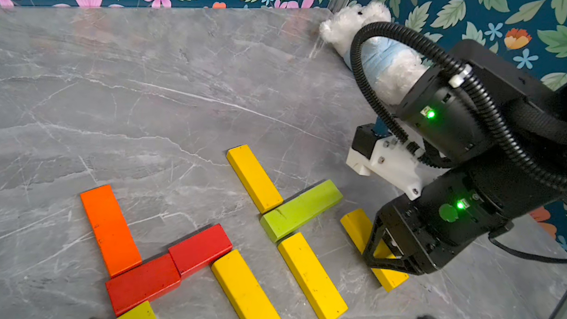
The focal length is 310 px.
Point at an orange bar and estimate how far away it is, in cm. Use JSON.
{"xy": [122, 256], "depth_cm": 29.2}
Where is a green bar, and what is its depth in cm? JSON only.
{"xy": [320, 198], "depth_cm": 40.8}
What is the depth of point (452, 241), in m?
0.276
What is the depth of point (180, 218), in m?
0.347
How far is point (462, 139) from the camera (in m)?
0.221
